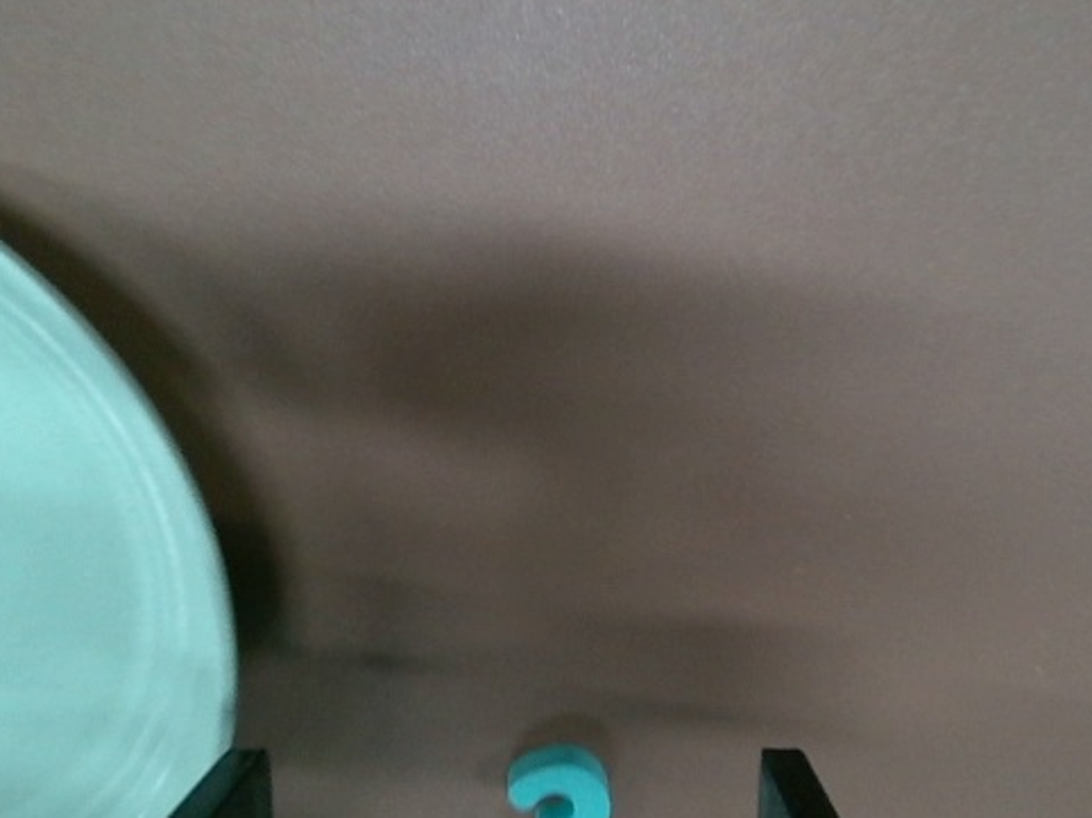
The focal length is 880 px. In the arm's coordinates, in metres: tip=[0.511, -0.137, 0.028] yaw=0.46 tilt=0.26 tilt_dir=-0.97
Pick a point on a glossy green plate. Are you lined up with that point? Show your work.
Glossy green plate: at (1, 635)
Spot straight below the gripper: (518, 660)
Error right in the picture ≈ -0.110 m
Error up in the picture ≈ 0.015 m
Picture right, in the arm's axes = (cos(yaw), sin(yaw)) = (cos(0.46), sin(0.46)) = (0.896, 0.444)
Picture up, in the arm's axes = (-sin(yaw), cos(yaw)) = (-0.444, 0.896)
Move = error right × picture right + error up × picture up = -0.110 × (0.896, 0.444) + 0.015 × (-0.444, 0.896) = (-0.105, -0.035) m
Goal = tip + move = (0.511, -0.137) + (-0.105, -0.035) = (0.406, -0.172) m
Distance to move = √((-0.105)² + (-0.035)²) = 0.111 m
Lined up (within 0.02 m)? 0.111 ≥ 0.02, so no
